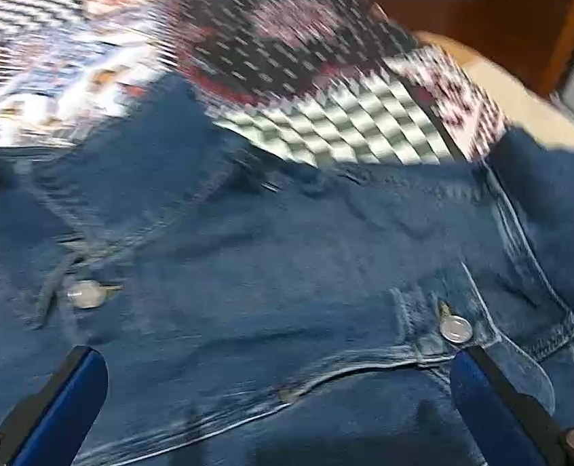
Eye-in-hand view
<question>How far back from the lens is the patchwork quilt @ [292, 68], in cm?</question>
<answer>35.8 cm</answer>
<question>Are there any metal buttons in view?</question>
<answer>Yes, there are.</answer>
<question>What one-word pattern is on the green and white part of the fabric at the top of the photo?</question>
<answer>Checked</answer>
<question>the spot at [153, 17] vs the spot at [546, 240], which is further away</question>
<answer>The spot at [153, 17]</answer>
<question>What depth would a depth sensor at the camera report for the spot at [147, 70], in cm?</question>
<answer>32.6 cm</answer>
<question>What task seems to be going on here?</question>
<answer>Handling or folding a garment</answer>
